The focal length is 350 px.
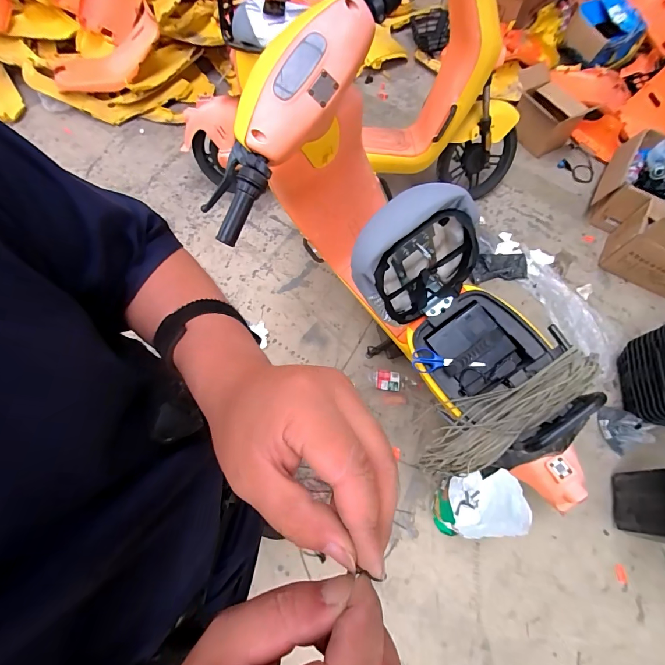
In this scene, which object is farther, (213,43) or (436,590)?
(213,43)

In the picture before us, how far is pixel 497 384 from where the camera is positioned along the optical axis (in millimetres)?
829

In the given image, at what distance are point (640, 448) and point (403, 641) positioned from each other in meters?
1.14

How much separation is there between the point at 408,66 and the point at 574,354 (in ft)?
7.38

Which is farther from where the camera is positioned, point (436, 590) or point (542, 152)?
point (542, 152)

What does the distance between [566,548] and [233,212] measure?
4.897ft

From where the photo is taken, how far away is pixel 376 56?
212.8cm

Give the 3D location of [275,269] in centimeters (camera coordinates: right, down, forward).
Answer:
(-26.7, -29.7, 163.2)

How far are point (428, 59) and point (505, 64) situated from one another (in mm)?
469

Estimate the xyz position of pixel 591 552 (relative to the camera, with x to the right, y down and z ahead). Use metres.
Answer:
(0.891, 0.755, 1.192)

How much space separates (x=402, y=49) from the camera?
7.110 ft

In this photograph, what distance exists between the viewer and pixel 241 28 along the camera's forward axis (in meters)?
1.21

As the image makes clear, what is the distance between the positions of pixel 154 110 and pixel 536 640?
9.903ft

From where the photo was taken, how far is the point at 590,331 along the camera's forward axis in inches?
58.36

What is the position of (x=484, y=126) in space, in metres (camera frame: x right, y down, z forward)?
(0.638, -0.868, 1.459)

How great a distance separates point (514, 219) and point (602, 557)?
1439 millimetres

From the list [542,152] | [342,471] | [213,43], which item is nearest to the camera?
[342,471]

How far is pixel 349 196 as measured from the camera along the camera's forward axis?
110.7cm

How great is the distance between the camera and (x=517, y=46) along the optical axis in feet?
6.73

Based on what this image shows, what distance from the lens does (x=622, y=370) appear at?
1380mm

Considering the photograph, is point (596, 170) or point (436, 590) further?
point (596, 170)

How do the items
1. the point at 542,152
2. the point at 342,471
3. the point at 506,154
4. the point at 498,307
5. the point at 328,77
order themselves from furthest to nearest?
the point at 542,152, the point at 506,154, the point at 498,307, the point at 328,77, the point at 342,471

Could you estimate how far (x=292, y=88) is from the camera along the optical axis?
0.59 meters
